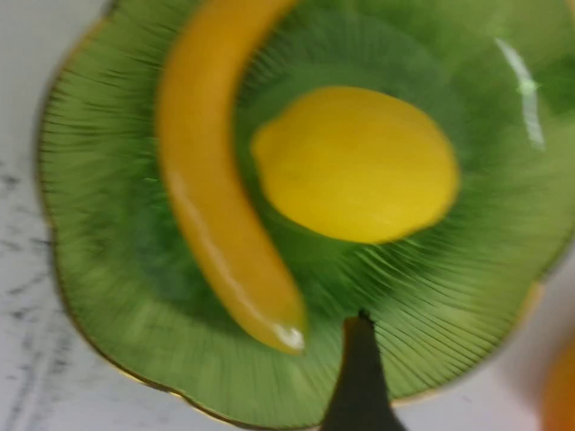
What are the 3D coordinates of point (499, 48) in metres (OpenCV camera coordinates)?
(0.104, -0.082, 0.273)

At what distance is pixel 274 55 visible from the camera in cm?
26.7

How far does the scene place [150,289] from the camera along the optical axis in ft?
0.859

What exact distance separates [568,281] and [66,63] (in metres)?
0.273

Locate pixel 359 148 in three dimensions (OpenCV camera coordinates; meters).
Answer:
(0.028, -0.026, 0.211)

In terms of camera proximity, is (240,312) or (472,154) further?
(472,154)

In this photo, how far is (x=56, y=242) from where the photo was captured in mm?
255

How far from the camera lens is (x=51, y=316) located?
26.4 cm

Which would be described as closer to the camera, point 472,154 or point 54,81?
point 54,81

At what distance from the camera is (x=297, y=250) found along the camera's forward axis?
26.5 cm

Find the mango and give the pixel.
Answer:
[567,371]

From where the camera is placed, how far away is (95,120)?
0.830 ft

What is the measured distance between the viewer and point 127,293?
0.848ft

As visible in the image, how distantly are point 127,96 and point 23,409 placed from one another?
0.161 m

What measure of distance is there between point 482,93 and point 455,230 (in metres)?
0.071

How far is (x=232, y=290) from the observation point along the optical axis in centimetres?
22.3

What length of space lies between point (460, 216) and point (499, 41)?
0.088 meters
